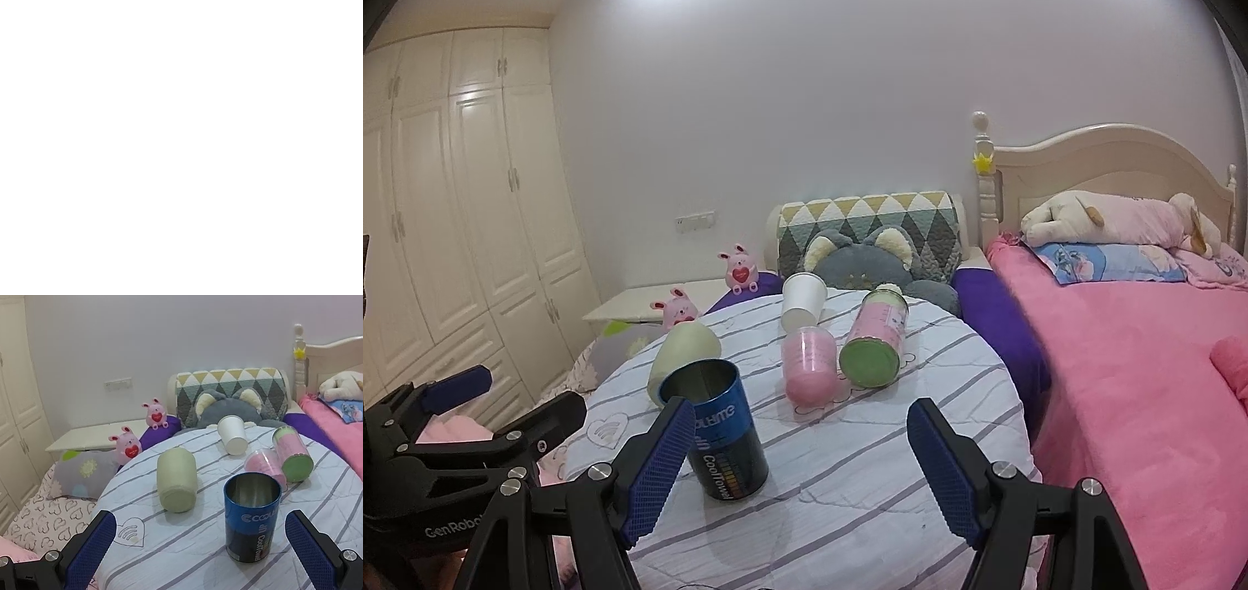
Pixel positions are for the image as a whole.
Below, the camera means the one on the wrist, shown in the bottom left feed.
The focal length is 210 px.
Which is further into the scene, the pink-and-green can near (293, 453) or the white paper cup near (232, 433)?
Between the pink-and-green can near (293, 453) and the white paper cup near (232, 433), the more distant from the lens is the white paper cup.
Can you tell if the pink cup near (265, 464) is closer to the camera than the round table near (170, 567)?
No
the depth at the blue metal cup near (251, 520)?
From where the picture was taken, the blue metal cup near (251, 520) is about 7.5 in away.
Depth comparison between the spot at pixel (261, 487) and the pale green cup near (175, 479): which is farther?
Between the pale green cup near (175, 479) and the spot at pixel (261, 487), the one that lies farther from the camera is the pale green cup near (175, 479).
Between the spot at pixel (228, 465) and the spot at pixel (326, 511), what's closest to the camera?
Between the spot at pixel (228, 465) and the spot at pixel (326, 511), the one more in the foreground is the spot at pixel (326, 511).
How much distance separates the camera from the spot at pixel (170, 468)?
Measured from the camera, the spot at pixel (170, 468) is 13.7 in away.
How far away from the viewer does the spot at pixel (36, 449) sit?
From where the picture was taken, the spot at pixel (36, 449) is about 64.3 in away.
